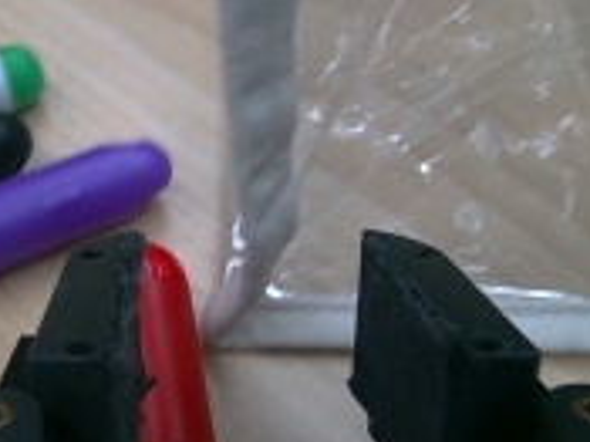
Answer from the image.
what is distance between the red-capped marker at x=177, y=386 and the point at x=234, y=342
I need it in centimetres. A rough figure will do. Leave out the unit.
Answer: 4
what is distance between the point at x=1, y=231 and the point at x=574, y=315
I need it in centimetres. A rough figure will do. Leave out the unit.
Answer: 12
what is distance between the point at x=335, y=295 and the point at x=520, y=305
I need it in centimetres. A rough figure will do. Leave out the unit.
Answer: 4
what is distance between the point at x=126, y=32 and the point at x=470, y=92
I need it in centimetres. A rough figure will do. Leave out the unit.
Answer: 9
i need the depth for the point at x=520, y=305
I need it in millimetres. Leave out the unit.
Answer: 163
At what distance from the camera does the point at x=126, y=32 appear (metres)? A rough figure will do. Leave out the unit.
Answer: 0.19
